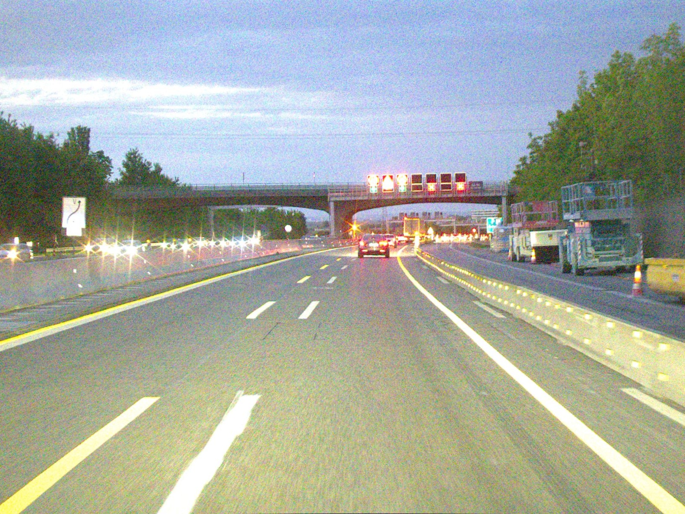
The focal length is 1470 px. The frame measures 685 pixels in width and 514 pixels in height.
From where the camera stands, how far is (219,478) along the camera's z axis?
8.95 metres

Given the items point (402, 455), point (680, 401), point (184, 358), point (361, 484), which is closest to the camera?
point (361, 484)

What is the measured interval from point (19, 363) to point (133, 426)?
5.43 metres

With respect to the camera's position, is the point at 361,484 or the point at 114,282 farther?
the point at 114,282

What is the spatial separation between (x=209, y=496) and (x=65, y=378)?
263 inches

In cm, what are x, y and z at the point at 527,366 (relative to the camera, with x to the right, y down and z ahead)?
(205, 121, 1624)

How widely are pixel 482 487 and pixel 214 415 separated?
147 inches

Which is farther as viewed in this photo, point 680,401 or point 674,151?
point 674,151

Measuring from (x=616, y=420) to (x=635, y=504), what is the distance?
3614 millimetres

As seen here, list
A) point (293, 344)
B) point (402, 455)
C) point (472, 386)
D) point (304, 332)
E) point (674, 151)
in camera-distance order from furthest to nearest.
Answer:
point (674, 151) → point (304, 332) → point (293, 344) → point (472, 386) → point (402, 455)

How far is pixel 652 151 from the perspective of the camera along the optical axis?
60419 millimetres

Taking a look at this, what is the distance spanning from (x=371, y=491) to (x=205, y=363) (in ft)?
27.1

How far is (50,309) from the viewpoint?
26.0 metres

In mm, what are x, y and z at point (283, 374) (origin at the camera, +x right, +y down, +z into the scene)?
(-621, 1217, 15366)

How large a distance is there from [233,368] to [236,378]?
1028mm

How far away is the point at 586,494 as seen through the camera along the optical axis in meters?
8.41

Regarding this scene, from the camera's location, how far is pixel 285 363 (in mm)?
16547

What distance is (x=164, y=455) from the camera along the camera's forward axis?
32.2 feet

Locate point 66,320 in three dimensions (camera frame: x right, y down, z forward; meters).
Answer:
(-4.47, 1.01, 23.85)

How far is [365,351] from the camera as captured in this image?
1804 centimetres

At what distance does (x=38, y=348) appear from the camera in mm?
18333

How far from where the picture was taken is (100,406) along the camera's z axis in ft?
41.0

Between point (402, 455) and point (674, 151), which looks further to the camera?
point (674, 151)
